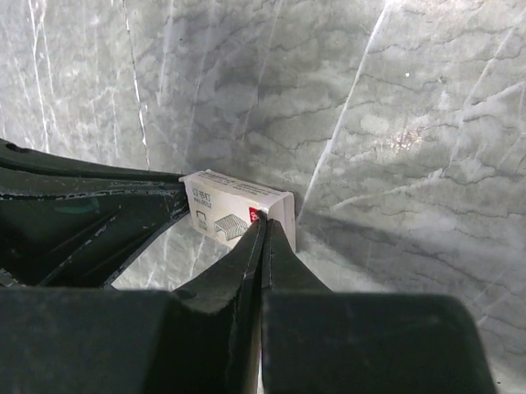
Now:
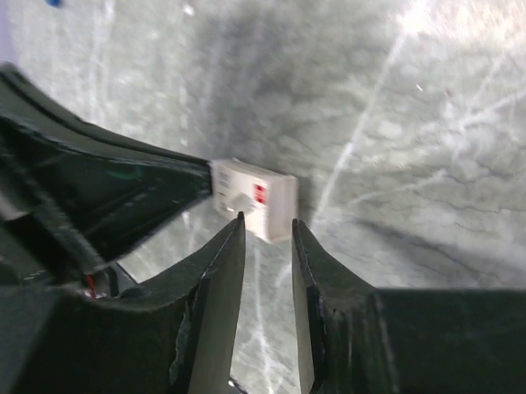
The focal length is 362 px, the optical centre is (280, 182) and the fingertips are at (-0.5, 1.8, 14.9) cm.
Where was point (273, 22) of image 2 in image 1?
[229, 0]
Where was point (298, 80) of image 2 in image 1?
[264, 69]
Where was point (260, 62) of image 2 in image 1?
[218, 49]
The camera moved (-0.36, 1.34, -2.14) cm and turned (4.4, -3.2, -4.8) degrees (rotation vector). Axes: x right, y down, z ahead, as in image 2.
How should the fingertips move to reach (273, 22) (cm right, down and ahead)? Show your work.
Match in image 1: (229, 0)
Lens distortion: small
Corrected for the turn = (229, 0) rotated by (-4.4, 3.2, 4.8) degrees = (264, 32)
Parallax in y = 32 − 22 = 10 px
Pixels from centre = 32 − 182 = -150 px
Depth = (focal length × move down − pixels from centre × move ahead) ÷ parallax = (362 × 1.34 − (-150) × (-2.14)) ÷ 10 = (485.08 − 321) ÷ 10 = 164.08 ÷ 10 = 16.4 cm
Right of the camera = (x − centre x) × depth ÷ focal length = (273 − 280) × 16.4 ÷ 362 = -0.3 cm
Down from the camera = (y − centre y) × depth ÷ focal length = (22 − 182) × 16.4 ÷ 362 = -7.2 cm
Offset = (right, down, depth) − fingertips = (-0.3, -7.2, 16.4) − (-0.5, 1.8, 14.9) = (0.2, -9.0, 1.5) cm
Is that point where the fingertips would close? no
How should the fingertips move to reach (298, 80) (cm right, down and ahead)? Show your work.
Match in image 1: (264, 69)
Lens distortion: small
Corrected for the turn = (264, 69) rotated by (-4.4, 3.2, 4.8) degrees = (292, 99)
Parallax in y = 99 − 80 = 19 px
Pixels from centre = 99 − 182 = -83 px
Depth = (focal length × move down − pixels from centre × move ahead) ÷ parallax = (362 × 1.34 − (-83) × (-2.14)) ÷ 19 = (485.08 − 177.62) ÷ 19 = 307.46 ÷ 19 = 16.2 cm
Right of the camera = (x − centre x) × depth ÷ focal length = (298 − 280) × 16.2 ÷ 362 = 0.8 cm
Down from the camera = (y − centre y) × depth ÷ focal length = (80 − 182) × 16.2 ÷ 362 = -4.6 cm
Offset = (right, down, depth) − fingertips = (0.8, -4.6, 16.2) − (-0.5, 1.8, 14.9) = (1.3, -6.4, 1.3) cm
Is that point where the fingertips would close? no
